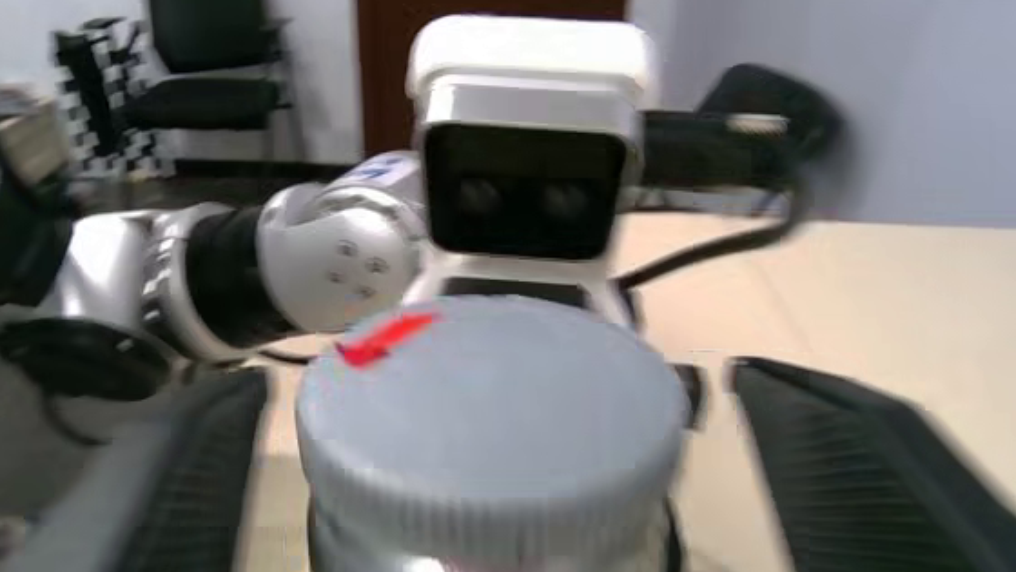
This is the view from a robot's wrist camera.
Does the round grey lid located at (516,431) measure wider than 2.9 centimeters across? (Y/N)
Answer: Y
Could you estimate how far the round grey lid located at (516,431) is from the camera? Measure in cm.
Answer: 7.5 centimeters
